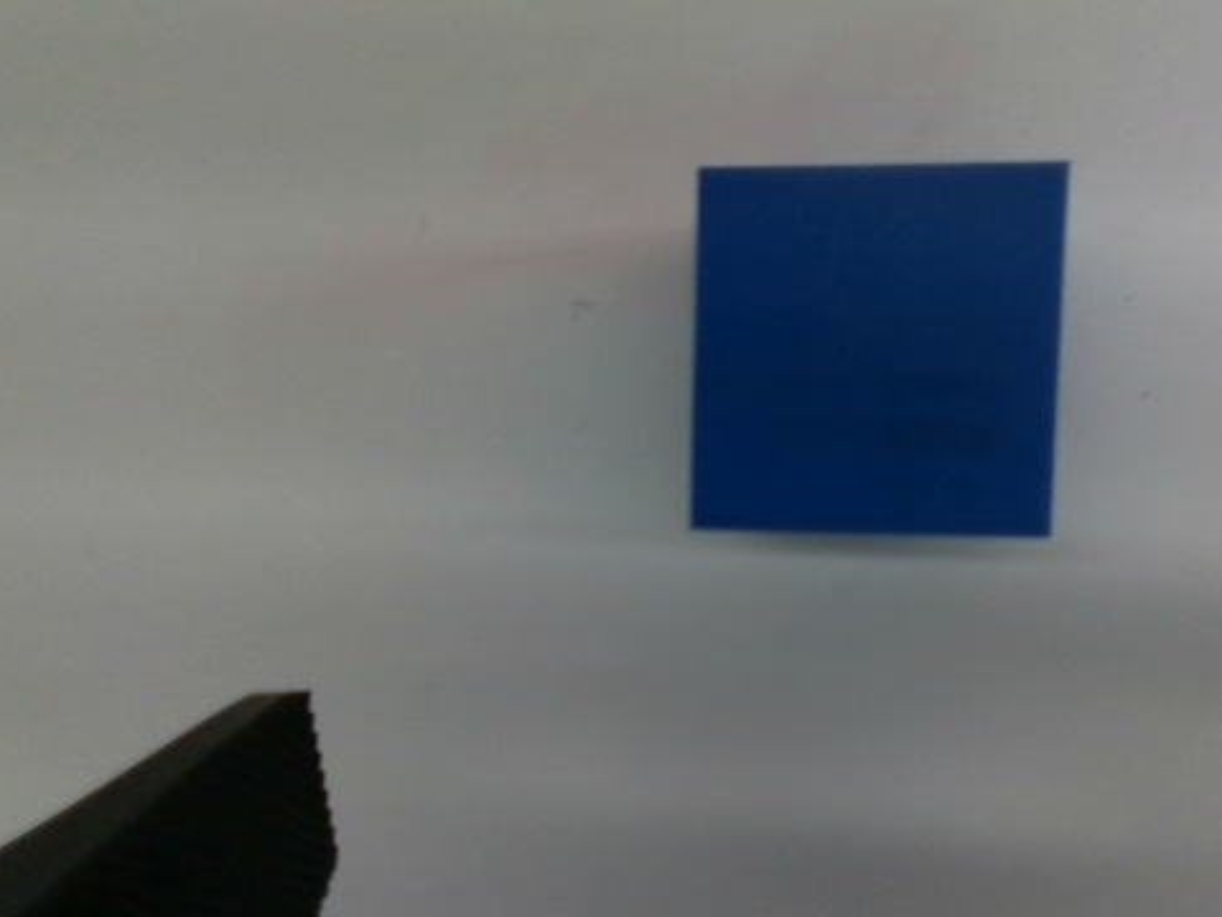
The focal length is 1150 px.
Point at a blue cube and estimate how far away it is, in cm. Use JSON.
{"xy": [879, 294], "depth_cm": 15.5}
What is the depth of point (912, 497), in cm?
16.0
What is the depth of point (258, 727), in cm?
10.5
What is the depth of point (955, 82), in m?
0.199
